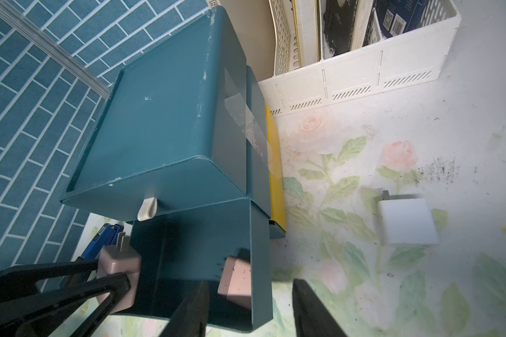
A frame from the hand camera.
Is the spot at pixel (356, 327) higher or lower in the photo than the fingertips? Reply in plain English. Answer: The spot at pixel (356, 327) is lower in the photo.
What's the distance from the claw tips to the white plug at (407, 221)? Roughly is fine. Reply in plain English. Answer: I'd put it at 9 in.
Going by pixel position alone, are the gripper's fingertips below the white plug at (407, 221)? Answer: Yes.
